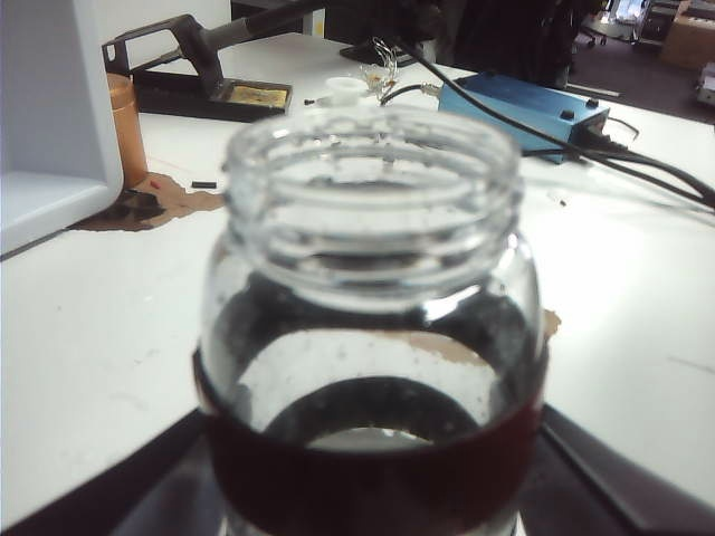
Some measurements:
Query: Let me know the depth of the spot at pixel (112, 183). I need it in mm.
Result: 314 mm
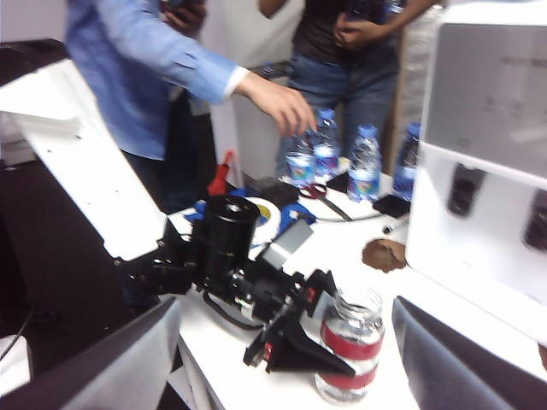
Query: Let me know the depth of the bottle near (350, 354). I need it in mm.
Result: 379 mm
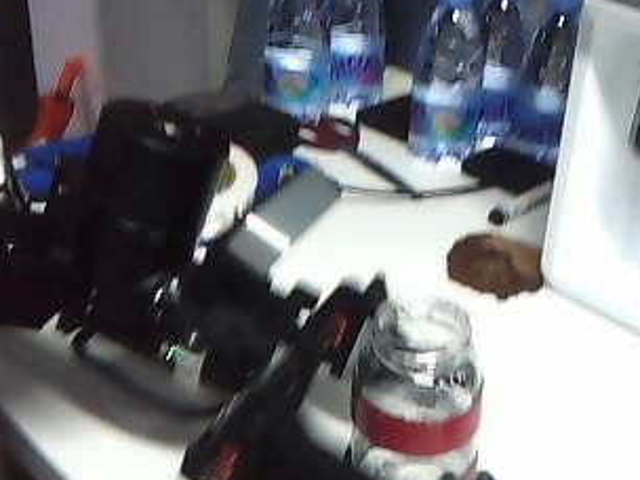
Query: Let me know the depth of the bottle near (417, 407). I need it in mm.
Result: 440 mm
